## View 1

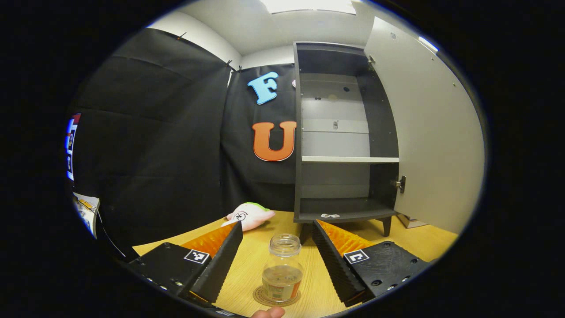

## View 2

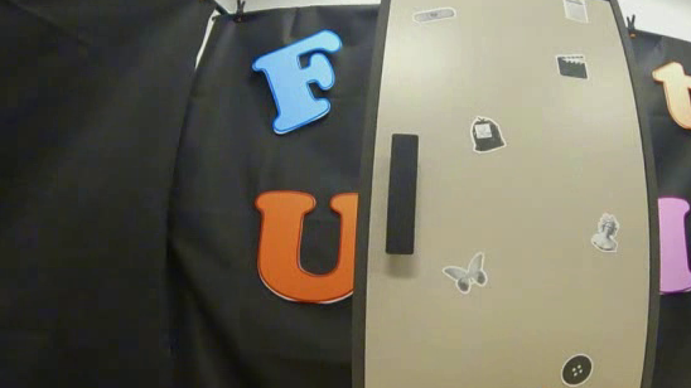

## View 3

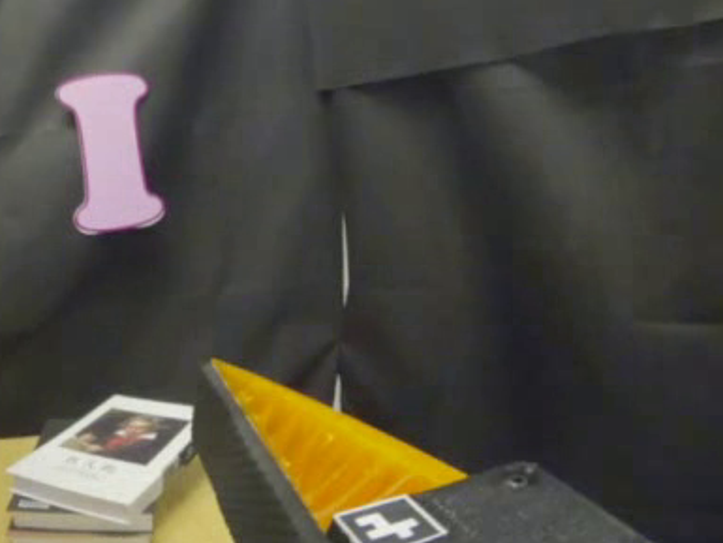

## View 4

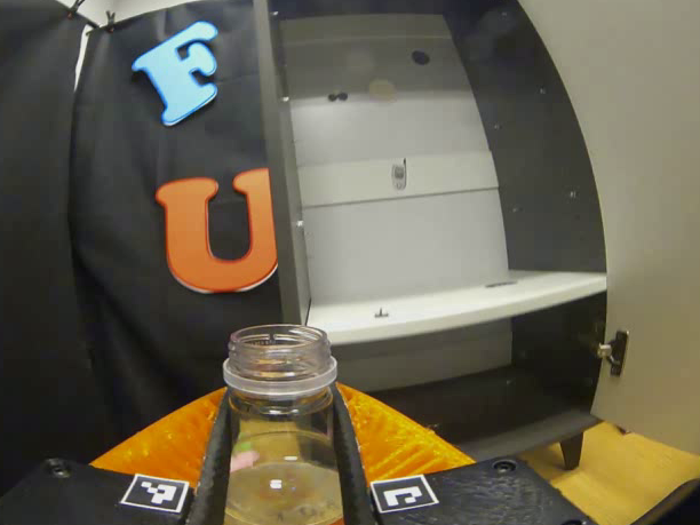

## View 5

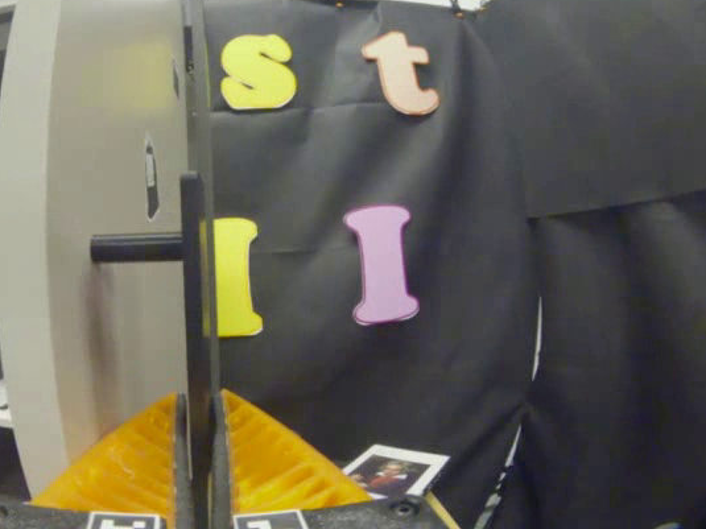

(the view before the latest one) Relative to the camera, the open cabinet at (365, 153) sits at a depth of 58.2cm.
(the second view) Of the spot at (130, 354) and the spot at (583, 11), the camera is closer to the spot at (583, 11).
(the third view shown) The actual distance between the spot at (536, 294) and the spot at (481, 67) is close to 37.5cm.
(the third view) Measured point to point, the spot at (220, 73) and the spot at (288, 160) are 21.5cm apart.
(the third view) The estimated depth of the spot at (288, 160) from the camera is 107.7cm.
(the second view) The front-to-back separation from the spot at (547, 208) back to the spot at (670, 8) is 67.6cm.
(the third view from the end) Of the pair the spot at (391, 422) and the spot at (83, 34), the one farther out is the spot at (391, 422).
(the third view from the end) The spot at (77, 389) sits 97.1cm from the camera.
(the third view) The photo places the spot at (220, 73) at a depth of 99.0cm.
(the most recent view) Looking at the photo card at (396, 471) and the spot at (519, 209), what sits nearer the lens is the photo card at (396, 471).
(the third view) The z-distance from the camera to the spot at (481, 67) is 85.1cm.
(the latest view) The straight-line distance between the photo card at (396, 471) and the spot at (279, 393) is 35.9cm.
